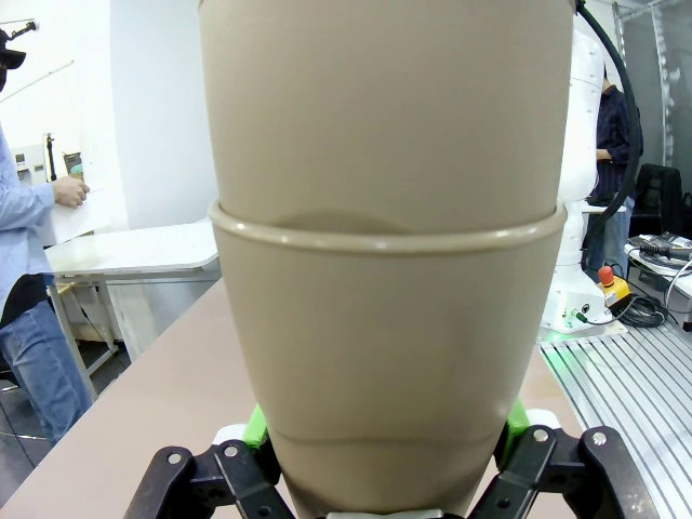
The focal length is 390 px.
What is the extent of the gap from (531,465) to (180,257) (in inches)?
47.80

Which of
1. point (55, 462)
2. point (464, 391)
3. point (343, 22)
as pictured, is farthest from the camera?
point (55, 462)

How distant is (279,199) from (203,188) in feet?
9.450

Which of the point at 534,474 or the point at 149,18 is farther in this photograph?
the point at 149,18

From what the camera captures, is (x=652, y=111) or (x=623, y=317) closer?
(x=623, y=317)

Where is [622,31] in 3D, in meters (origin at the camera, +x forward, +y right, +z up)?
(2.744, 2.833, 2.413)

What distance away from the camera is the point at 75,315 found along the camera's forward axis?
2.342 meters

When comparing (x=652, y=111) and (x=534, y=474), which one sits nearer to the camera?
(x=534, y=474)

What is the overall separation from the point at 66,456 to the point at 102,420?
7.8cm

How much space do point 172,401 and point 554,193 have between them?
1.638ft

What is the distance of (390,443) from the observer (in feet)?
0.243

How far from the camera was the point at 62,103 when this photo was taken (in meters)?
2.282

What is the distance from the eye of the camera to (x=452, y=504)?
91 mm

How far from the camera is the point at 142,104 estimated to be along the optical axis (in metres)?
1.899

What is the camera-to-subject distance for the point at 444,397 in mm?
69

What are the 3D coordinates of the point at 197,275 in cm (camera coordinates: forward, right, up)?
(117.2, -47.0, -2.7)

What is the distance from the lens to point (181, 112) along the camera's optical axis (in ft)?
7.675

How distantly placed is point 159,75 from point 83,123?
0.625 m

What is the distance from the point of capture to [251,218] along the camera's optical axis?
0.060m

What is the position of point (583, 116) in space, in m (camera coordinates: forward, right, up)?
(0.628, 0.464, 0.295)

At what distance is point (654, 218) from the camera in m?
2.248

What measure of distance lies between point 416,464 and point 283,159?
6.8 cm

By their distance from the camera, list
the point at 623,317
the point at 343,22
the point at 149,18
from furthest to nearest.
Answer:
the point at 149,18 → the point at 623,317 → the point at 343,22
